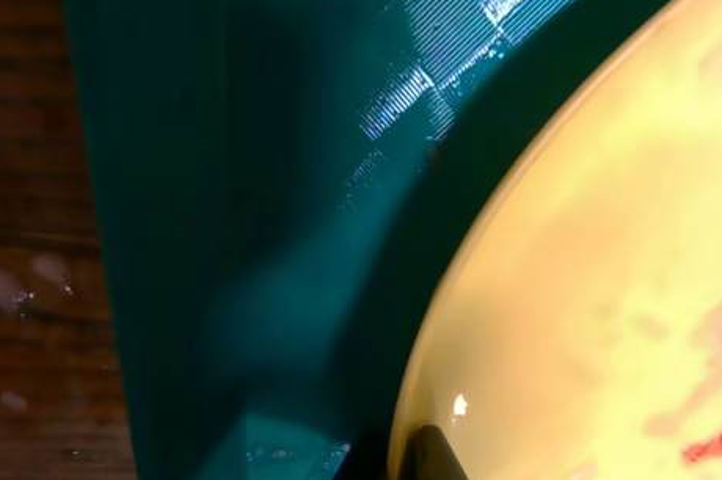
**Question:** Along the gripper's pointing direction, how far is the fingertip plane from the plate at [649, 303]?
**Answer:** 1.2 centimetres

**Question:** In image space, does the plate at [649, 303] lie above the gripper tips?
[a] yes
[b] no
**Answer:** [a]

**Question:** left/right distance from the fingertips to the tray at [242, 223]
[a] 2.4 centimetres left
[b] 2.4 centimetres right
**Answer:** [a]

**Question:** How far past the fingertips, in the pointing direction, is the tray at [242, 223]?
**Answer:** 0.6 centimetres

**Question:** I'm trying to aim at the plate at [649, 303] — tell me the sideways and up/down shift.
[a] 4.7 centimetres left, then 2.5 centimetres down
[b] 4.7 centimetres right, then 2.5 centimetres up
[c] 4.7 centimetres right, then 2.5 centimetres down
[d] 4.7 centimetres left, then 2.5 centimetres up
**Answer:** [b]

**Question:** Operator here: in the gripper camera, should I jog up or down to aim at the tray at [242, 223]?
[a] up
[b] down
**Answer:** [a]

